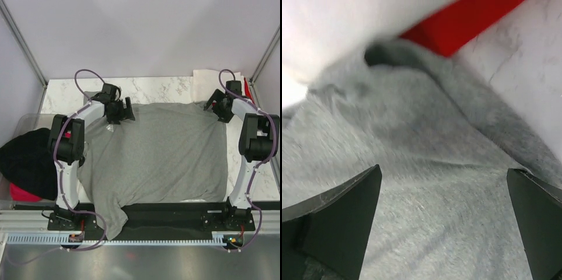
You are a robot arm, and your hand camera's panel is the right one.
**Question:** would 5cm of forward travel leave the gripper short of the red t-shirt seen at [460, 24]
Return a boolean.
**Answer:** False

